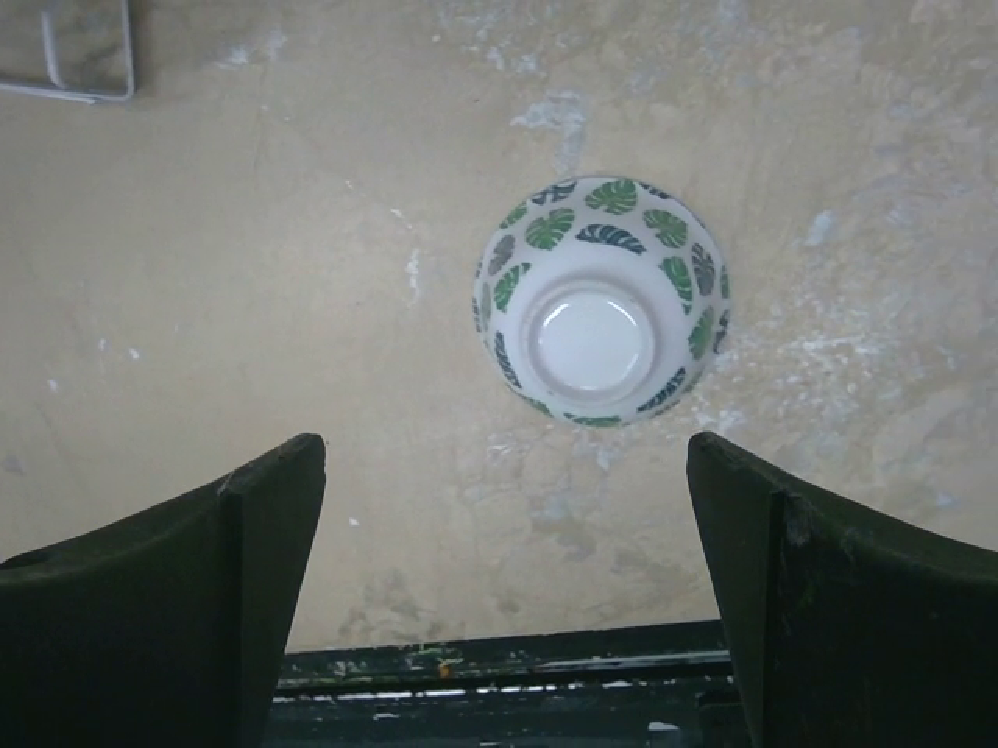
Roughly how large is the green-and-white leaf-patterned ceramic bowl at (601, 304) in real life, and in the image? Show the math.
Physical size ≈ 11.0 cm
Opposite edges: (531, 404), (669, 197)
Apparent size = √((669 − 531)² + (404 − 197)²) = 249 px
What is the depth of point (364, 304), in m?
0.320
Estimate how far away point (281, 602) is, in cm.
12.1
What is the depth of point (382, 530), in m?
0.374
